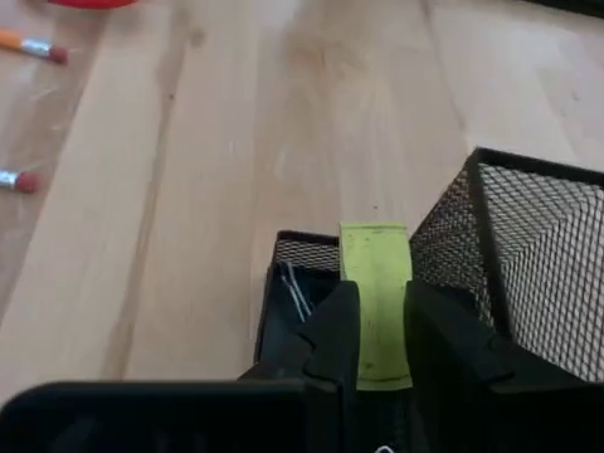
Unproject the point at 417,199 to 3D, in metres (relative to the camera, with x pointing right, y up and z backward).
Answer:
(0.067, 0.016, -0.233)

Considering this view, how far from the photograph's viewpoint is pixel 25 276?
0.175 m

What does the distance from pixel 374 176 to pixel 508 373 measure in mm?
186

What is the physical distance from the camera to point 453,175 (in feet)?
0.814

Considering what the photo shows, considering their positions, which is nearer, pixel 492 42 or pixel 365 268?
pixel 365 268

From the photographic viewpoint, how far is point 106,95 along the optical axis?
0.758ft

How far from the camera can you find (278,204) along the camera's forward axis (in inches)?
8.44

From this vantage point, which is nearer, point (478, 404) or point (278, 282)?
point (478, 404)

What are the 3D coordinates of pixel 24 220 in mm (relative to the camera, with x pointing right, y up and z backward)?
(-119, 2, -187)

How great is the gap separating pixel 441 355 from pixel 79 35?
271 millimetres

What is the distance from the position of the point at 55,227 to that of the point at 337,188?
13.4 cm

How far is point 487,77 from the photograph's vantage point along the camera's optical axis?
30.9 centimetres

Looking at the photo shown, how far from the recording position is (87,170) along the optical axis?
0.673 feet

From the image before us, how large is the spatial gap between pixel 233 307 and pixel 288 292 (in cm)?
2.6

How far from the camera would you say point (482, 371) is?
5.8 centimetres

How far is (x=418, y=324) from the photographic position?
0.277 feet

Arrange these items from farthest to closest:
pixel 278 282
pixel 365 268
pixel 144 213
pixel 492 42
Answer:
pixel 492 42
pixel 144 213
pixel 278 282
pixel 365 268

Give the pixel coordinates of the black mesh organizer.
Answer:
[553, 252]
